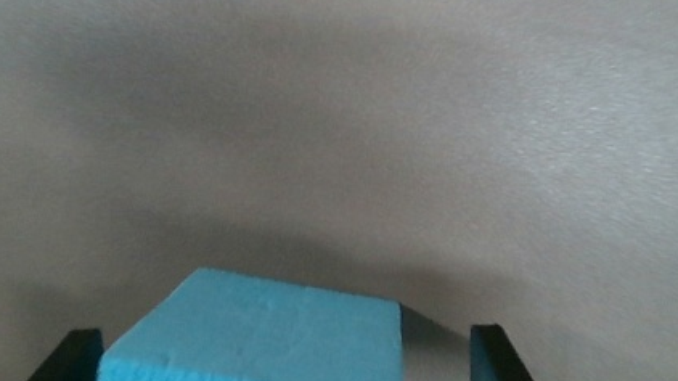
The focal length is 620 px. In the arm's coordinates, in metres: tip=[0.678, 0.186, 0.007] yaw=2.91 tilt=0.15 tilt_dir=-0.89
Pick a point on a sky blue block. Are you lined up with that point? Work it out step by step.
Sky blue block: at (254, 373)
Going straight down, the gripper lands at: (288, 335)
Offset right in the picture ≈ 0.001 m
Offset up in the picture ≈ 0.009 m (measured in the arm's xy plane; from this camera angle, the point appears below the landing spot)
Picture right, in the arm's axes = (cos(yaw), sin(yaw)) = (cos(2.91), sin(2.91)) = (-0.973, 0.230)
Picture up, in the arm's axes = (-sin(yaw), cos(yaw)) = (-0.230, -0.973)
Move = offset right * picture right + offset up * picture up = 0.001 * (-0.973, 0.230) + 0.009 * (-0.230, -0.973) = (-0.003, -0.009) m
Goal = tip + move = (0.678, 0.186) + (-0.003, -0.009) = (0.675, 0.177) m
Distance to move = sqrt((-0.003)^2 + (-0.009)^2) = 0.009 m
Lined up (within 0.02 m)? 0.009 < 0.02, so yes
